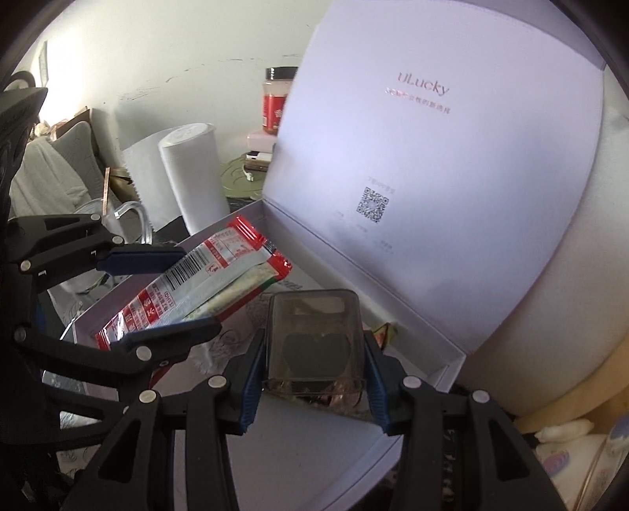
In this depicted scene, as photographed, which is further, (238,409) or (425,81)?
(425,81)

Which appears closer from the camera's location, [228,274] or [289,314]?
[289,314]

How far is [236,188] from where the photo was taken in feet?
1.110

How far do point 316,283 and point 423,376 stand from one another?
128mm

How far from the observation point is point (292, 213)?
20.5cm

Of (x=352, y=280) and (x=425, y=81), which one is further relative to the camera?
(x=352, y=280)

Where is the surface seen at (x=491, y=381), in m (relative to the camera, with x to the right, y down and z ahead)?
(0.144, 0.089, 0.141)

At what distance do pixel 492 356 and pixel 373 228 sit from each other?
5.10 inches

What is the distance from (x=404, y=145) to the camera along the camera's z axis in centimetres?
12.6

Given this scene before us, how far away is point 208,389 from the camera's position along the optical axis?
2.79 inches

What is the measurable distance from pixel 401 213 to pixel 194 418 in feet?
0.484

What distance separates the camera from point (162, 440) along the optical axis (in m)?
0.052

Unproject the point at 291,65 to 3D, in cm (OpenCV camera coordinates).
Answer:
(-3.4, -31.7, 27.0)

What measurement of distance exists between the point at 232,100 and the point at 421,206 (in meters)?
0.415

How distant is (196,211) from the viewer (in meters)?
0.230

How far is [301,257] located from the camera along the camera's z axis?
0.734 feet

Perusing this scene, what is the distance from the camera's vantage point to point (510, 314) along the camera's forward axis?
10.7 cm

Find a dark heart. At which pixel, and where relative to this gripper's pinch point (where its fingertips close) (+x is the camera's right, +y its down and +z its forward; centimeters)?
(315,326), offset (0.0, -1.3, -2.8)
